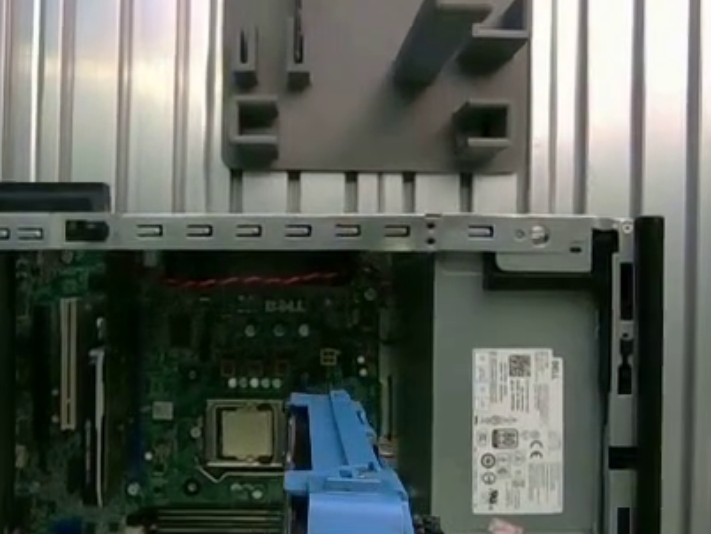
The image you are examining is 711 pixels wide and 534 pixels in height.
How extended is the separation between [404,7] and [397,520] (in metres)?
0.423

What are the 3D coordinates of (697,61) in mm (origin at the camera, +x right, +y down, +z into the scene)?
(238, -144, 511)

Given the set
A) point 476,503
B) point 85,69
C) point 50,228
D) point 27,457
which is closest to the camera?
point 50,228

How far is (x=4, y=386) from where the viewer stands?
0.432 metres

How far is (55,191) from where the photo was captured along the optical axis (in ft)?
1.082

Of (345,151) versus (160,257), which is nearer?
(160,257)

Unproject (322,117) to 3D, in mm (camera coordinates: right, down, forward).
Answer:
(-23, -101, 479)

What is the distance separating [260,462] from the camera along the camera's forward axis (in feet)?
1.487

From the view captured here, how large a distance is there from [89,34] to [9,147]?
95 millimetres

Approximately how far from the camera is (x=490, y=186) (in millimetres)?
493

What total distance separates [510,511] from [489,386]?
6.0 cm

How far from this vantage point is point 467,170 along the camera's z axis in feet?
1.605

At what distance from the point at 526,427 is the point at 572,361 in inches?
1.47

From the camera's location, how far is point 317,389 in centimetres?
46.1

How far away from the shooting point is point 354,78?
1.582ft

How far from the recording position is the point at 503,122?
0.456 m

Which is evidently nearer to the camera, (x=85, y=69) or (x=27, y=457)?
(x=27, y=457)
